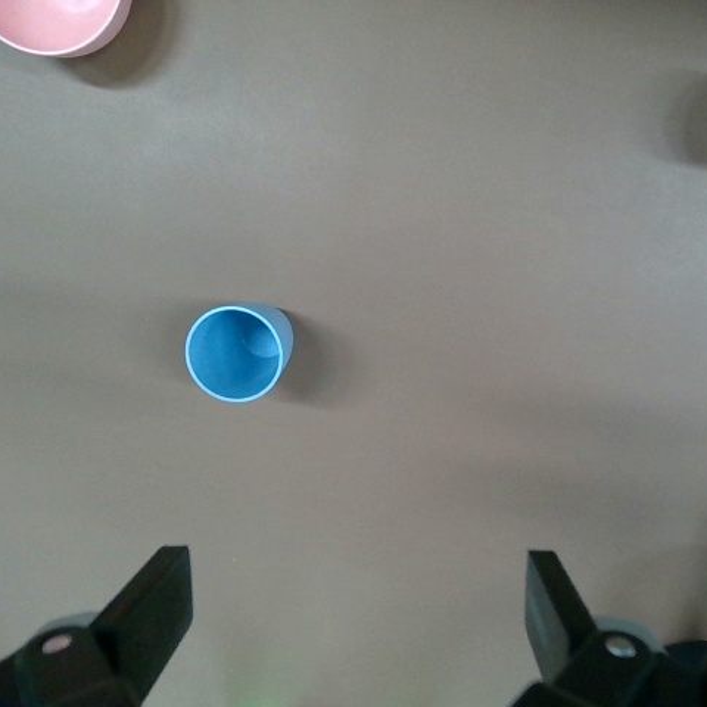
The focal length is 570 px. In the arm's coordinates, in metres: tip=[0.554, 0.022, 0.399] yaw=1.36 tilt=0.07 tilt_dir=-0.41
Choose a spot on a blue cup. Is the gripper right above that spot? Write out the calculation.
Blue cup: at (239, 345)
Where the gripper would land: (391, 343)
Error right in the picture ≈ -0.144 m
Error up in the picture ≈ 0.002 m
Picture right, in the arm's axes = (cos(yaw), sin(yaw)) = (cos(1.36), sin(1.36)) = (0.209, 0.978)
Picture up, in the arm's axes = (-sin(yaw), cos(yaw)) = (-0.978, 0.209)
Move = error right * picture right + error up * picture up = -0.144 * (0.209, 0.978) + 0.002 * (-0.978, 0.209) = (-0.032, -0.140) m
Goal = tip + move = (0.554, 0.022) + (-0.032, -0.140) = (0.522, -0.118) m
Distance to move = sqrt((-0.032)^2 + (-0.140)^2) = 0.144 m
Lined up (within 0.02 m)? 0.144 >= 0.02, so no
